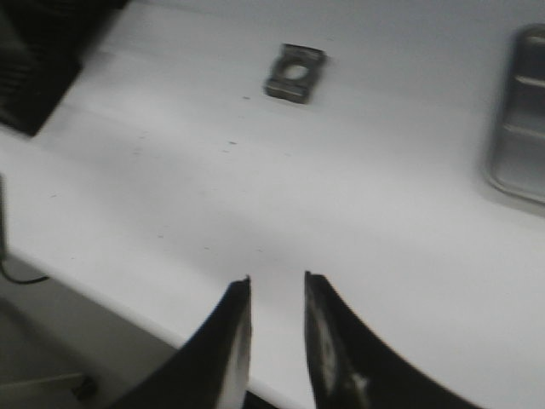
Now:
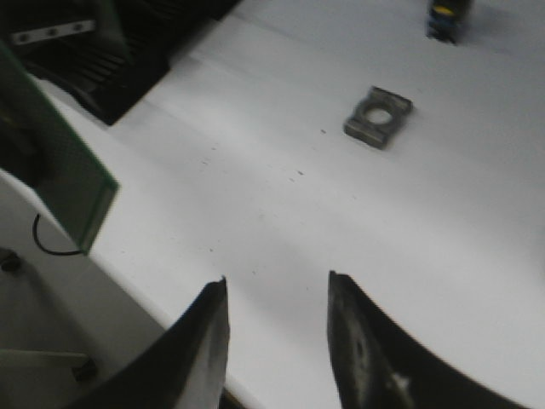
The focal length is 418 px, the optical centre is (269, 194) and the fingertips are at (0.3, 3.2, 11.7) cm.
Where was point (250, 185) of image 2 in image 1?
[186, 165]
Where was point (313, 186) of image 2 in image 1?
[247, 153]
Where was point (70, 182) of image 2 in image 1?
out of view
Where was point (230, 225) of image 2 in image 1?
[174, 208]
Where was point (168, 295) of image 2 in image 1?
[128, 290]
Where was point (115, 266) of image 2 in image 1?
[68, 273]
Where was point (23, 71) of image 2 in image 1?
out of view
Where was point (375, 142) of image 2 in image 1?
[296, 98]
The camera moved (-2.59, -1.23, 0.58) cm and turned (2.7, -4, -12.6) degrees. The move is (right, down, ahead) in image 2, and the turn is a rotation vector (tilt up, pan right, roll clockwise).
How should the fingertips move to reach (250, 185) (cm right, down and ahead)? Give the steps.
In image 1: (186, 165)
Lens distortion: small
With the camera's turn undone = (186, 165) rotated by (-2.7, 4, 12.6) degrees = (222, 171)
Disparity in x = 222 - 250 = -28 px
Pixels from centre = 222 - 269 = -47 px
Depth = (focal length * move right - pixels from centre * move ahead) / disparity = (418 * (-2.59) - (-47) * 0.58) / (-28) = (-1082.62 - (-27.26)) / (-28) = -1055.36 / (-28) = 37.7 cm
Right of the camera = (x - centre x) * depth / focal length = (250 - 269) * 37.7 / 418 = -1.7 cm
Down from the camera = (y - centre y) * depth / focal length = (185 - 194) * 37.7 / 418 = -0.8 cm
Offset = (right, down, depth) - fingertips = (-1.7, -0.8, 37.7) - (0.3, 3.2, 11.7) = (-2.0, -4.0, 26.0) cm
Between the fingers? no
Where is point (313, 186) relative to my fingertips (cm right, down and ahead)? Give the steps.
In image 1: (247, 153)
Lens distortion: small
With the camera's turn undone = (247, 153) rotated by (-2.7, 4, 12.6) degrees = (283, 172)
Disparity in x = 283 - 313 = -30 px
Pixels from centre = 283 - 269 = 14 px
Depth = (focal length * move right - pixels from centre * move ahead) / disparity = (418 * (-2.59) - 14 * 0.58) / (-30) = (-1082.62 - 8.12) / (-30) = -1090.74 / (-30) = 36.4 cm
Right of the camera = (x - centre x) * depth / focal length = (313 - 269) * 36.4 / 418 = 3.8 cm
Down from the camera = (y - centre y) * depth / focal length = (186 - 194) * 36.4 / 418 = -0.7 cm
Offset = (right, down, depth) - fingertips = (3.8, -0.7, 36.4) - (0.3, 3.2, 11.7) = (3.5, -3.9, 24.7) cm
Between the fingers? no
